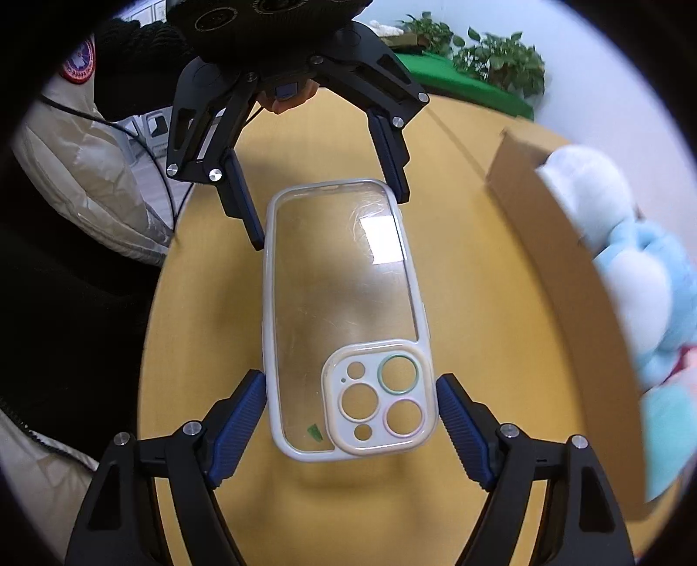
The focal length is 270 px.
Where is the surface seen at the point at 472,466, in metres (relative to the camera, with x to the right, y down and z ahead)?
(0.039, 0.054, 0.068)

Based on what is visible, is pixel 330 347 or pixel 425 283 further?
pixel 425 283

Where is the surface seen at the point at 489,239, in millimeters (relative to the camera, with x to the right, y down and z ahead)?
(150, -64, 257)

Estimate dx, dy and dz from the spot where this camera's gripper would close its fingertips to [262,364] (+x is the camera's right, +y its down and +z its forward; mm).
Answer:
(-63, 9, 48)

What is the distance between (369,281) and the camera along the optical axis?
0.13 metres

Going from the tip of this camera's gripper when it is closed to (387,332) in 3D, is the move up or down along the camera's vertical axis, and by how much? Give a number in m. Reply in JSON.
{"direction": "up", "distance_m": 0.022}

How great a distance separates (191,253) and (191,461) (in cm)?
21.7

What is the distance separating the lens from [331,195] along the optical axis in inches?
5.72

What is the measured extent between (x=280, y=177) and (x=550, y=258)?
1.034ft

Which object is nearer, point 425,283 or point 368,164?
point 425,283

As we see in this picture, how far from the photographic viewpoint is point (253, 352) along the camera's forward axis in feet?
0.59

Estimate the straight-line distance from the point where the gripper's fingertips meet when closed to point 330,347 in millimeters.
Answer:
23

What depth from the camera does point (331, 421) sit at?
10.1cm

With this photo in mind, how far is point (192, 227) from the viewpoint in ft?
0.78

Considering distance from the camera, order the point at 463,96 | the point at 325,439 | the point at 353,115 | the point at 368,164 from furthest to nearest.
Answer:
the point at 463,96 > the point at 353,115 > the point at 368,164 > the point at 325,439

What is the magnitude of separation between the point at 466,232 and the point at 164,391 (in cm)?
31.4

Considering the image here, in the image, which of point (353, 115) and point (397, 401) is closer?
point (397, 401)

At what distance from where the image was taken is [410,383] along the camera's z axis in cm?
10.9

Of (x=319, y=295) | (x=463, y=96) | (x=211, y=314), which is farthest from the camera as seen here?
(x=463, y=96)

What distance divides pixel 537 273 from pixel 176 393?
357mm

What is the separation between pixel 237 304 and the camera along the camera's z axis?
0.652 feet

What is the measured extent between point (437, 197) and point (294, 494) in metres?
0.31

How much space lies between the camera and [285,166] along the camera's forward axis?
0.972 ft

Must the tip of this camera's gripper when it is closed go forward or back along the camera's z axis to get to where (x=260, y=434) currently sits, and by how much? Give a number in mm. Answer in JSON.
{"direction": "forward", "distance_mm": 24}

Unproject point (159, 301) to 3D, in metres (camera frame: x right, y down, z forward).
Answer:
(-0.169, 0.002, 0.194)

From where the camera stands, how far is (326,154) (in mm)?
316
